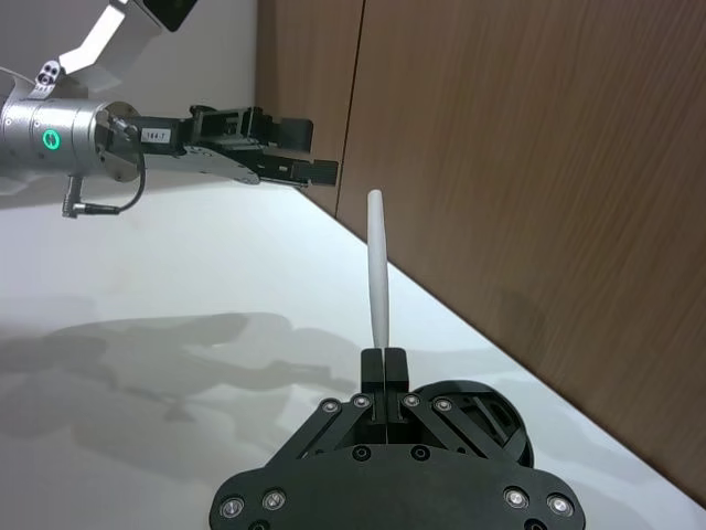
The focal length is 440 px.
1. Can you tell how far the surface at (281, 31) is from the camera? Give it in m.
0.803
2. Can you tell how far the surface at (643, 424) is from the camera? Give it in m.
0.403
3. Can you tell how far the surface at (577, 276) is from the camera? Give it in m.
0.428
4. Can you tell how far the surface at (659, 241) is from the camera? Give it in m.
0.362
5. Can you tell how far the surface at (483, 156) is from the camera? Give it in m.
0.492
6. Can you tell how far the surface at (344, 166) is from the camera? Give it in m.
0.724
